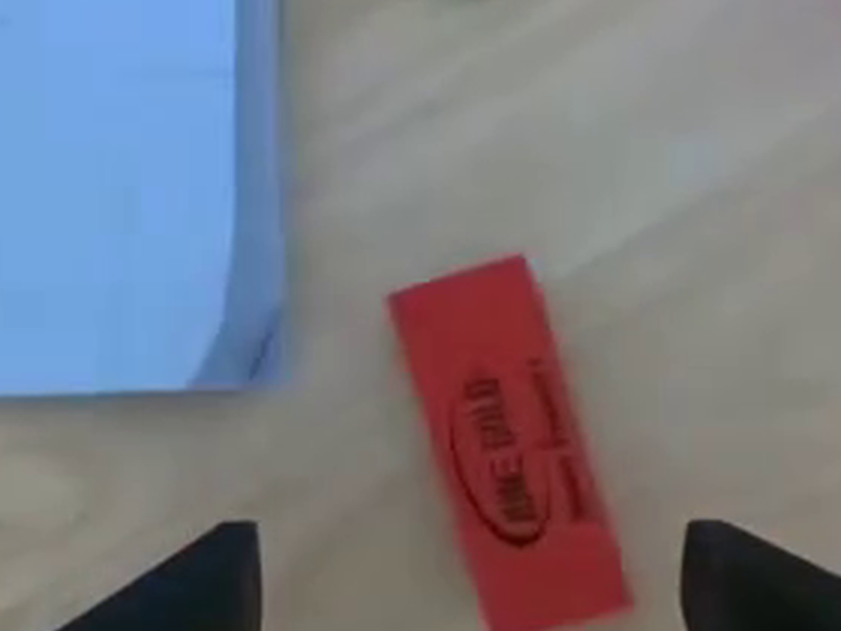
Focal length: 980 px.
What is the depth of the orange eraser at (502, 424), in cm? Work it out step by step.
True size ≈ 4.9 cm
Edge pixels: (458, 275), (562, 624)
Apparent size = √((562 − 458)² + (624 − 275)²) = 364 px
Distance from the camera = focal length × true size / apparent size = 980 × 4.9 / 364 = 13.2 cm
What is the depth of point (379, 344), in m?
0.14
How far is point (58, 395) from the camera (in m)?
0.14
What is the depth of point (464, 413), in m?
0.13
